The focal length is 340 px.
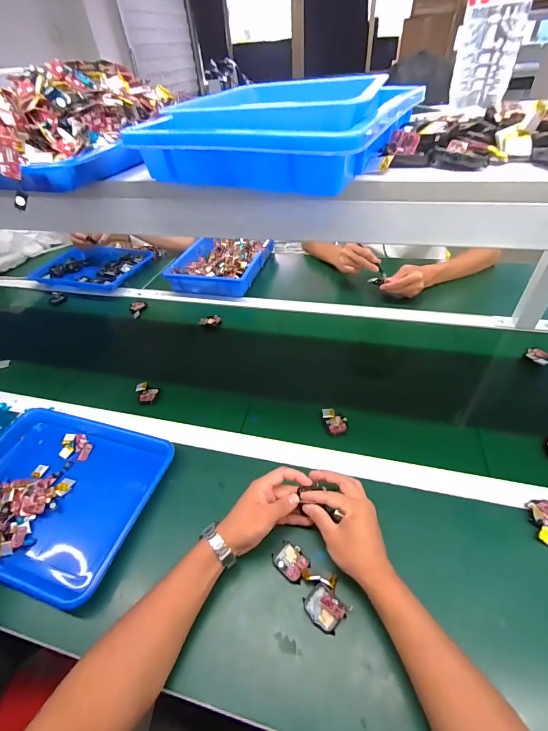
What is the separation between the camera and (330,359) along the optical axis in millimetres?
878

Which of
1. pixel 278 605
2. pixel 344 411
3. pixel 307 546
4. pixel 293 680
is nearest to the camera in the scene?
pixel 293 680

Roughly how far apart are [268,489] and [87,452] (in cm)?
34.9

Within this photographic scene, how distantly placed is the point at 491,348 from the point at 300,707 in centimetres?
77.3

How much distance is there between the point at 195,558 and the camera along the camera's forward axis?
1.349 feet

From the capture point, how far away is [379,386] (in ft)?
2.735

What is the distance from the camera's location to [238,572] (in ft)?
1.467

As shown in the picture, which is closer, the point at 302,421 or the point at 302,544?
the point at 302,544

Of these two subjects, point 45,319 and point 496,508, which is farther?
point 45,319

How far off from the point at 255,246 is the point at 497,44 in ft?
2.287

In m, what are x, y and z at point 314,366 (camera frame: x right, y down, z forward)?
(0.104, 0.002, 0.877)

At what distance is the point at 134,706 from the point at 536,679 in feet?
1.434

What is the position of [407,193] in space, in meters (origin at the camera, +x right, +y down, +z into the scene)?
(0.117, -0.150, 0.295)

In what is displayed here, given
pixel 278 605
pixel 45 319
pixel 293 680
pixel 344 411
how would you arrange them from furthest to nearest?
pixel 45 319 → pixel 344 411 → pixel 278 605 → pixel 293 680

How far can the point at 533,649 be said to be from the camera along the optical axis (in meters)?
0.392

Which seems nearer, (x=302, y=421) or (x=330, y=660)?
(x=330, y=660)

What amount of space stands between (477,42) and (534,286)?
1.513ft

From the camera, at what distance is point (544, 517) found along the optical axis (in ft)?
1.486

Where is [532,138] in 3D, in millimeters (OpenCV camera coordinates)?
(221, -194, 289)

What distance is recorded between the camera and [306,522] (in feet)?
1.540

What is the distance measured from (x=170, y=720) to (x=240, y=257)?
0.982m

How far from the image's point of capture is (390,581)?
1.226 feet

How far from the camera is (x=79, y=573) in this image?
1.508 feet
